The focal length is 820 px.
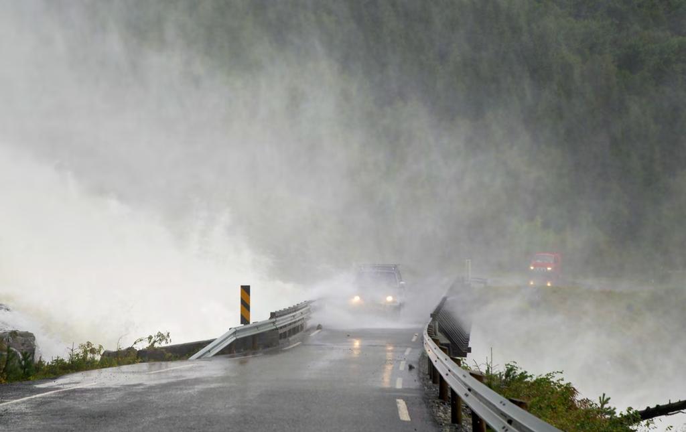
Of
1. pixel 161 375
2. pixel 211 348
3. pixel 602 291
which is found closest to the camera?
pixel 161 375

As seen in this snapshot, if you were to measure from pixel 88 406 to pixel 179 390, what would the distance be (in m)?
1.93

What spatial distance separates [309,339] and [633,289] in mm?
34276

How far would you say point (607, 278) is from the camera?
2763 inches

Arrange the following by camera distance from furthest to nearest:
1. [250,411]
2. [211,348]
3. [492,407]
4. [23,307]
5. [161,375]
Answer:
[23,307] > [211,348] > [161,375] > [250,411] > [492,407]

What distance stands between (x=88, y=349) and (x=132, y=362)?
214 cm

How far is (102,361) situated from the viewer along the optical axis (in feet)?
55.1

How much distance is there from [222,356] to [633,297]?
34.8 m

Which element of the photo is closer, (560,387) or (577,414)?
(577,414)

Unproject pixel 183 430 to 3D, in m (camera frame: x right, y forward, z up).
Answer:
(-1.67, 8.57, -2.25)

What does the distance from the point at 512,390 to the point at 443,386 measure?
11.3 ft

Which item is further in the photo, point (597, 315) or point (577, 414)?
point (597, 315)

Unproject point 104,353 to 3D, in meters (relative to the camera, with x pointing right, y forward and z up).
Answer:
(-5.18, 17.77, -3.00)

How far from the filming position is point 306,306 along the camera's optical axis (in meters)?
28.5

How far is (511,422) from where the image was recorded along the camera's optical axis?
701 cm

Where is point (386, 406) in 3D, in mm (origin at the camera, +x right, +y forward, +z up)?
(571, 10789, -2524)

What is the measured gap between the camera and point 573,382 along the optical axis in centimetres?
4003

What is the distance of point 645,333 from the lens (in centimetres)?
4356

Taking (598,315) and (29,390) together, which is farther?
(598,315)

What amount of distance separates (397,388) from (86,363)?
6929 mm

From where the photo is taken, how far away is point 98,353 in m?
18.1

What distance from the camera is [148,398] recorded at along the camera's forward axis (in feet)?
36.0

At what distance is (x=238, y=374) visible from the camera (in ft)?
47.8
